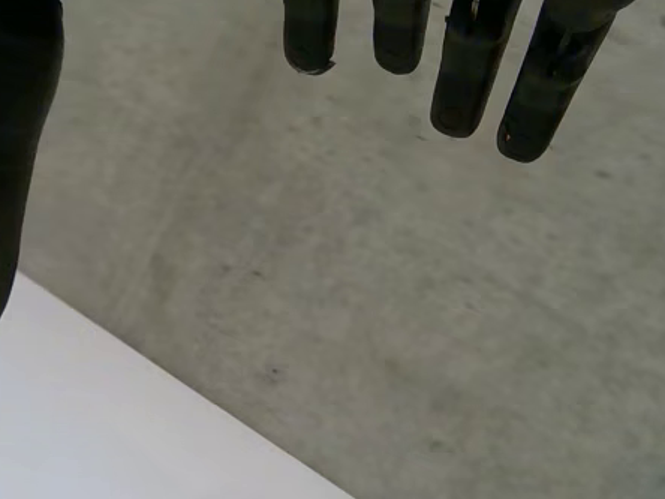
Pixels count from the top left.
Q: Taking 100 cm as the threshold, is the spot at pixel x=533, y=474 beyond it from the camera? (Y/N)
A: N
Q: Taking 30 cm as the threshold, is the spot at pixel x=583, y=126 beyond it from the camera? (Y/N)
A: Y
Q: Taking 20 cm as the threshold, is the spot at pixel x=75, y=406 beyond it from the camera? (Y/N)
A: Y
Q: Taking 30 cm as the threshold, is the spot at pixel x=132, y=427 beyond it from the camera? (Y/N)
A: Y
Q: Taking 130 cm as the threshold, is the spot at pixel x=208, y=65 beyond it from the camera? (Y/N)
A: N
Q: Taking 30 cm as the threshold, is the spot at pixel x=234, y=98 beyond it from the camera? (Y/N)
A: Y
